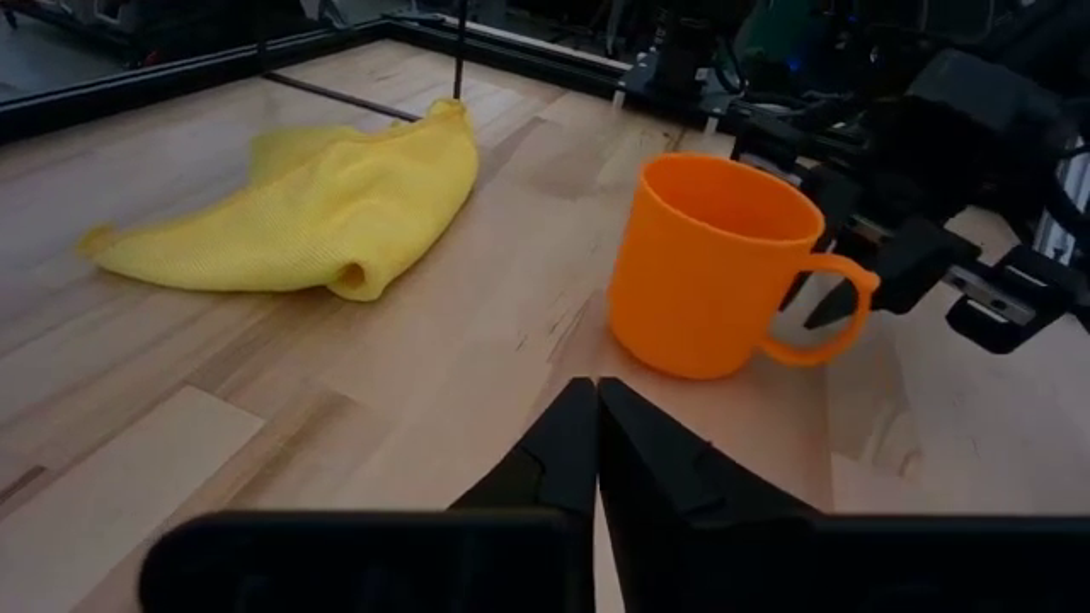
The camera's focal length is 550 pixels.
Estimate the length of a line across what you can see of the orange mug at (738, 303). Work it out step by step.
Physical size: about 10.4 cm
Endpoints: (718, 376), (773, 178)
Size in the image = sqrt((773 - 718)^2 + (376 - 178)^2) = 205 px
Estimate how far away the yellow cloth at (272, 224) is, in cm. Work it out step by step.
Physical size: about 21.6 cm
Endpoints: (93, 259), (471, 187)
Size in the image = sqrt((471 - 93)^2 + (259 - 187)^2) = 385 px
Distance = focal length * physical size / size in the image = 550 * 21.6 / 385 = 30.9 cm
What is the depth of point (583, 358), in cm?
29.0
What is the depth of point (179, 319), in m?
0.263
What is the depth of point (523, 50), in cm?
69.4
